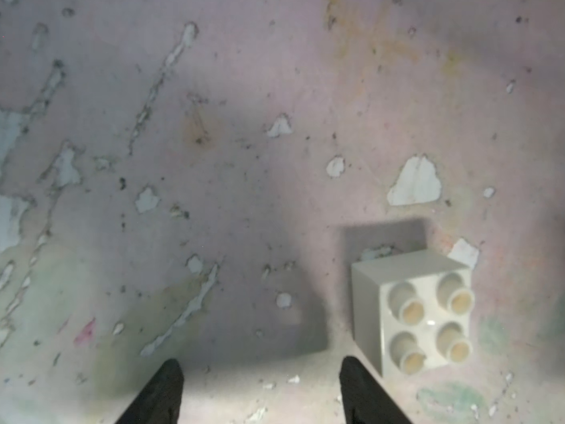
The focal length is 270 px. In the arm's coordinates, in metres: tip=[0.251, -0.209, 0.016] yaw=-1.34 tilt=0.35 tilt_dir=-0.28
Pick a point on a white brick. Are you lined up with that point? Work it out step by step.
White brick: pixel (414, 318)
Where the gripper would land: (259, 352)
Gap right in the image ≈ 0.045 m
Gap up in the image ≈ 0.020 m
Image right, in the arm's axes = (cos(yaw), sin(yaw)) = (cos(-1.34), sin(-1.34)) = (0.229, -0.973)
Image up, in the arm's axes = (-sin(yaw), cos(yaw)) = (0.973, 0.229)
Move = gap right × image right + gap up × image up = 0.045 × (0.229, -0.973) + 0.020 × (0.973, 0.229) = (0.030, -0.039) m
New position = tip + move = (0.251, -0.209) + (0.030, -0.039) = (0.281, -0.248) m
Length of the move = √(0.030² + (-0.039)²) = 0.049 m
Lined up (within 0.02 m)? 0.049 ≥ 0.02, so no
